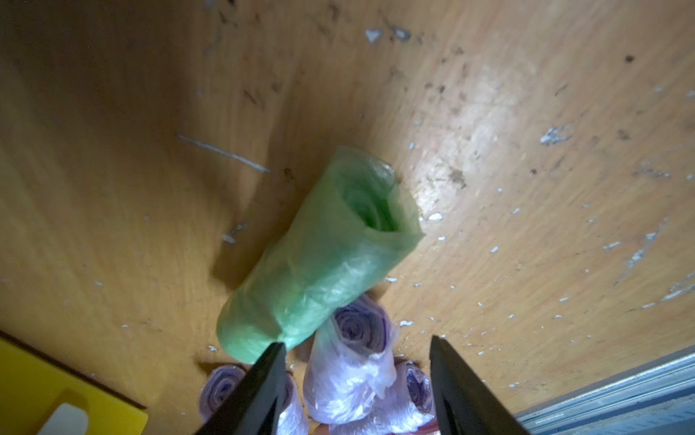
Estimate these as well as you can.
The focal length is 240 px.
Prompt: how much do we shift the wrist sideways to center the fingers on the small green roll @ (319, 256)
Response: left by 11mm

